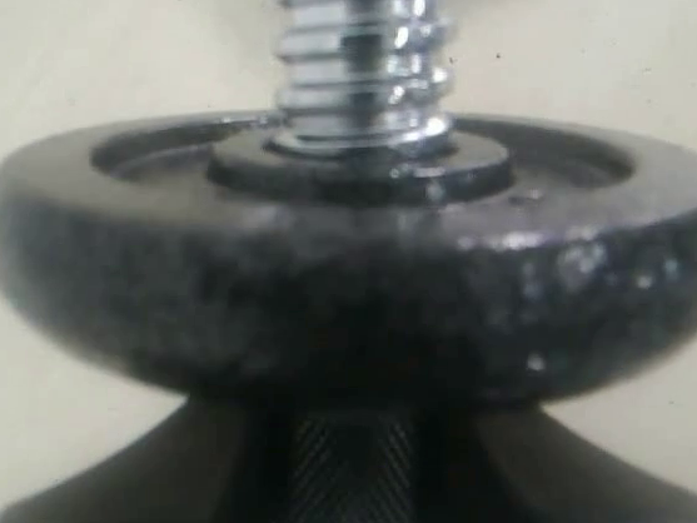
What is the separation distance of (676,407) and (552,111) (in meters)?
0.117

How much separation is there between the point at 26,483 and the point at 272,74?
7.37 inches

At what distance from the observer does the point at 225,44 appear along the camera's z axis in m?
0.268

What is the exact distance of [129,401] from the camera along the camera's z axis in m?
0.237

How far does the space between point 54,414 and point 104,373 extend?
26mm

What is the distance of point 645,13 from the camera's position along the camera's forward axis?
249 millimetres

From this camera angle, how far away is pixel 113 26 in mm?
277

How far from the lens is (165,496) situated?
68mm

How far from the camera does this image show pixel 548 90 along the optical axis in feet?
0.809

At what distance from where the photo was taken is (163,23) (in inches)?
10.82

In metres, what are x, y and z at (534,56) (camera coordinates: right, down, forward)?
(0.076, -0.084, 0.251)

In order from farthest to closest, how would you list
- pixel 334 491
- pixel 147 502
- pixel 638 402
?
pixel 638 402 > pixel 334 491 > pixel 147 502

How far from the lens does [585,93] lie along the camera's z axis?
245mm

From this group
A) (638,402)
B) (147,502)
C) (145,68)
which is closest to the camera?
(147,502)

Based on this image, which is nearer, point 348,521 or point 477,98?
point 348,521

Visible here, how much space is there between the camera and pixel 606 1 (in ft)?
0.825

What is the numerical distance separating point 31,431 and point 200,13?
0.187 m

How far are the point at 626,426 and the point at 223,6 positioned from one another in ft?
0.769

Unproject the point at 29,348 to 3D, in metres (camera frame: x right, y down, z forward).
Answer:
(-0.127, 0.034, 0.248)

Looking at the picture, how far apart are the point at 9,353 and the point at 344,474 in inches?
8.04

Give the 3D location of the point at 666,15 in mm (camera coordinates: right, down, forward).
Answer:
(128, -99, 248)

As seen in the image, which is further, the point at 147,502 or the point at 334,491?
the point at 334,491
